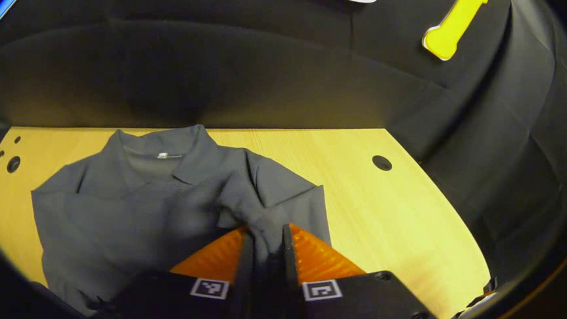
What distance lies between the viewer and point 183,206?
0.24m

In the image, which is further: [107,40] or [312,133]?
[312,133]

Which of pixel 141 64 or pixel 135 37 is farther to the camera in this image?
pixel 141 64

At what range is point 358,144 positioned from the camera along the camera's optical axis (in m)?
0.47

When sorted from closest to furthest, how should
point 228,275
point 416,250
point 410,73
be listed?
point 228,275, point 416,250, point 410,73

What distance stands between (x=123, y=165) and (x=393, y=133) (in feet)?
2.15

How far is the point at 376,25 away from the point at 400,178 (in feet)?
1.11

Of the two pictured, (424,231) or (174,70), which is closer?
(174,70)

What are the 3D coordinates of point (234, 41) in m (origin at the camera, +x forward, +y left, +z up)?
(0.208, 0.058, 0.158)

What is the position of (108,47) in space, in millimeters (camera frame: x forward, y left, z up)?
(153, 214, 146)

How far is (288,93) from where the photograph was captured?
324mm

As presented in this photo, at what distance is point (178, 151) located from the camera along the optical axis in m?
0.32

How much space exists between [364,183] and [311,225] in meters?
0.16

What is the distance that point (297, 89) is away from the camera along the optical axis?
0.32 m

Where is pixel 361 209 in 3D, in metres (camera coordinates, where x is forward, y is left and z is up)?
(0.325, -0.128, -0.096)

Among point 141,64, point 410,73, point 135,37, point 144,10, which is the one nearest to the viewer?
point 144,10

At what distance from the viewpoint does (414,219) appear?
1.043 feet

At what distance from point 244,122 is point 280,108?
7.5 centimetres

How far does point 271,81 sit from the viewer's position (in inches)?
11.54

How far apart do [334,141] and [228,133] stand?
228 mm

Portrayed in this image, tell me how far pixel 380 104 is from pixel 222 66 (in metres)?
0.34

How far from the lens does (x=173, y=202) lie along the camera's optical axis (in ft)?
0.81

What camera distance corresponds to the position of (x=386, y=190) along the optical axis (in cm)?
37.0
